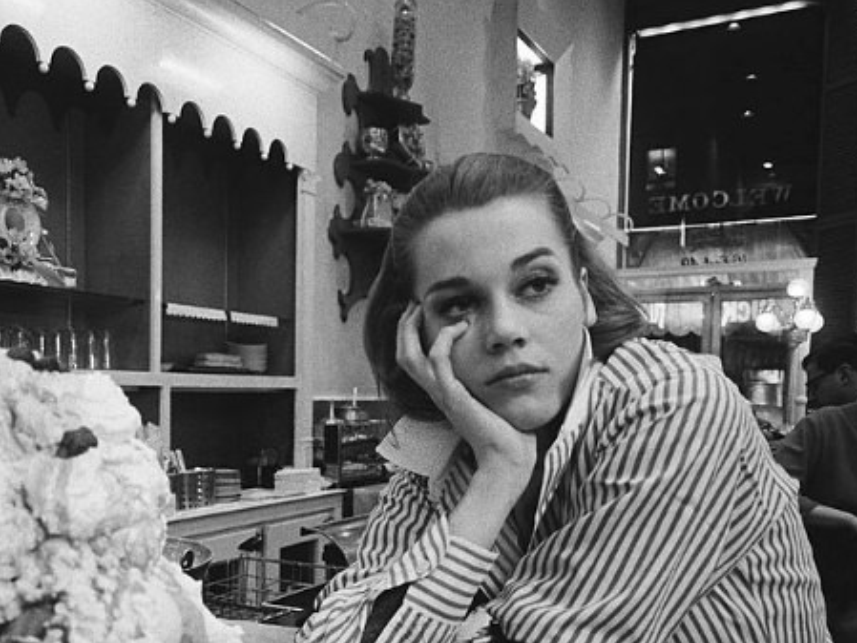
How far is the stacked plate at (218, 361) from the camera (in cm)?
366.6
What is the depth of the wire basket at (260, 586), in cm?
217.2
